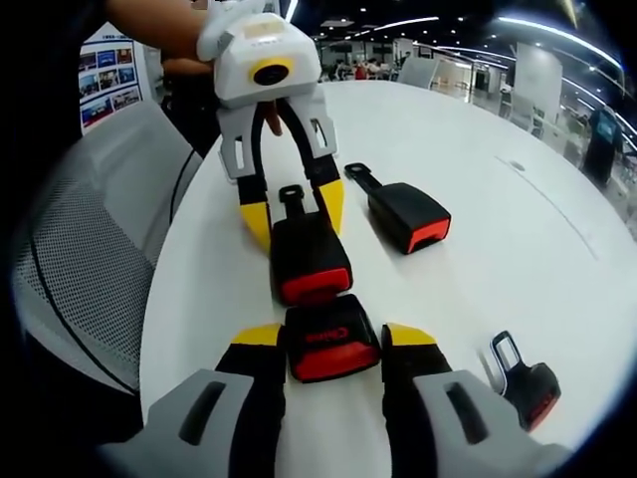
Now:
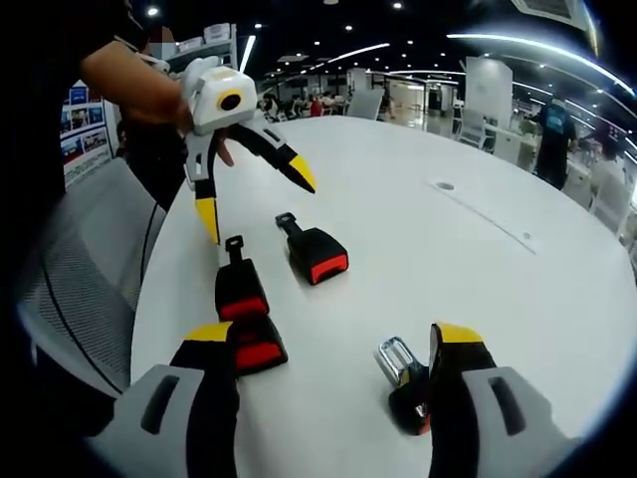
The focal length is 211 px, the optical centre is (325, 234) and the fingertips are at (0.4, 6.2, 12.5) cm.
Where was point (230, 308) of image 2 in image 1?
[294, 283]
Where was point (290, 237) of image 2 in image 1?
[372, 192]
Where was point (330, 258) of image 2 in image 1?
[432, 223]
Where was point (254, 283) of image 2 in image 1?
[331, 246]
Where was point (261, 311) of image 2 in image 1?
[341, 286]
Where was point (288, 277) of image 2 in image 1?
[370, 240]
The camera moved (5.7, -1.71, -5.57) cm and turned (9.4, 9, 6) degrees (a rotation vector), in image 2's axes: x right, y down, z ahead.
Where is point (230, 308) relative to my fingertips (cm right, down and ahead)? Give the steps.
In image 1: (294, 283)
Lens distortion: too large to triangulate
Estimated depth ~ 17.4 cm
Right of the camera ~ -8.9 cm
Down from the camera ~ 6.9 cm
Offset = (right, down, depth) - fingertips = (-8.9, 6.9, 17.4) - (0.4, 6.2, 12.5) = (-9.3, 0.7, 4.9) cm
Would the fingertips close on that exact spot? no
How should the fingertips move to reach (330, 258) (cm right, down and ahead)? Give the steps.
In image 1: (432, 223)
Lens distortion: too large to triangulate
Estimated depth ~ 22.1 cm
Right of the camera = (x - centre x) * depth / focal length = (330 - 325) * 22.1 / 211 = 0.5 cm
Down from the camera = (y - centre y) * depth / focal length = (258 - 234) * 22.1 / 211 = 2.5 cm
Offset = (right, down, depth) - fingertips = (0.5, 2.5, 22.1) - (0.4, 6.2, 12.5) = (0.1, -3.7, 9.6) cm
Would the fingertips close on that exact spot? no
